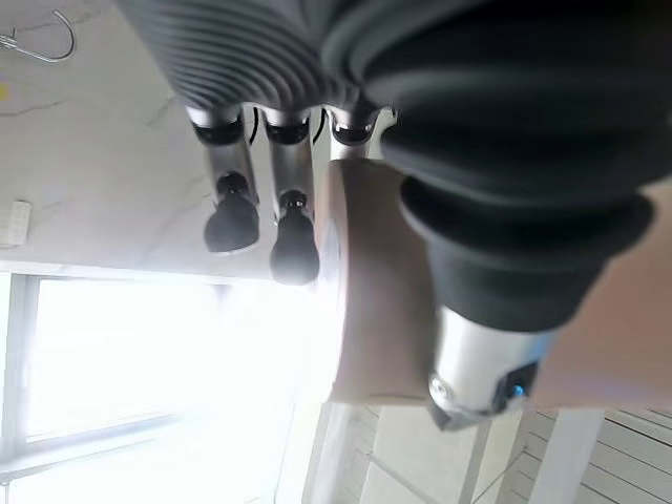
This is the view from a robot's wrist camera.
[request] Estimate how far from the lens point (229,66) is. A rough figure will do.
[reply] 7 cm
[request] Point (402,295) is how far from the camera? A rough figure will do.
[reply] 9 cm
[request] How far does point (426,478) lie from the point of view of this shot? A rough figure will do.
[reply] 157 cm
[request] Depth to point (42,235), please. A rough figure will do.
[reply] 152 cm
[request] Tell which is farther away: point (492,345) or point (441,418).
[reply] Point (441,418)
[request] Give the 3D distance separating point (492,345) and point (402,295). A rough figure will do.
[reply] 3 cm
[request] Need depth of point (482,135) from the camera. A rough figure will do.
[reply] 5 cm
[request] how far point (229,66) from point (42,235)
A rough figure will do.
[reply] 198 cm
